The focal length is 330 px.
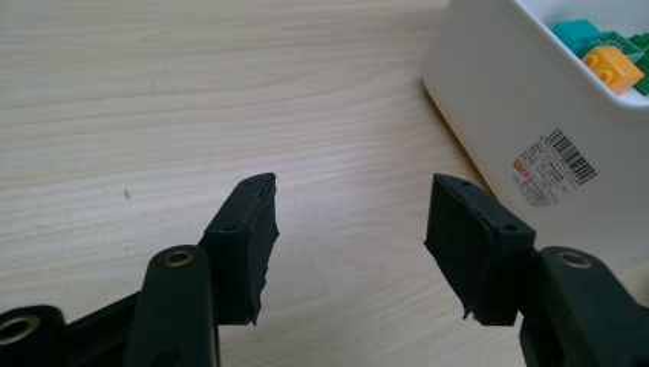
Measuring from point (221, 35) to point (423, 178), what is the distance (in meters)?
0.169

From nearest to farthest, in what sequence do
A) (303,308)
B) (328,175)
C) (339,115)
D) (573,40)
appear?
(303,308), (328,175), (339,115), (573,40)

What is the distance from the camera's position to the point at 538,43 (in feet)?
0.458

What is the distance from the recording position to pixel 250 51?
229 millimetres

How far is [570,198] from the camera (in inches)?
5.63

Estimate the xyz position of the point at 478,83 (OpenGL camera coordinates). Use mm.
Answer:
(83, 54, -178)

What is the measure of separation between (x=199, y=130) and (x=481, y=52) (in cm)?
15.8

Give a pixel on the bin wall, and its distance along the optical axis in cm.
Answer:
(527, 129), 15.4 cm

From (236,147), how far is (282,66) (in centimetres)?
7.4

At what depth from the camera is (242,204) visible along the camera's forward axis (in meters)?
0.085

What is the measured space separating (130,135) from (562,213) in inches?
8.61

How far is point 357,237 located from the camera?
0.560 ft

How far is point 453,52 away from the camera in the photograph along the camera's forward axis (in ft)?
0.624

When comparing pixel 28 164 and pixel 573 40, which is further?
pixel 573 40

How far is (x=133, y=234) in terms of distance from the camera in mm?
154

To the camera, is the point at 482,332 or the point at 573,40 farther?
the point at 573,40

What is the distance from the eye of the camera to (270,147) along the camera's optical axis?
0.191 metres

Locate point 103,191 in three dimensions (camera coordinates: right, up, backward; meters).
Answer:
(-0.108, -0.004, -0.162)
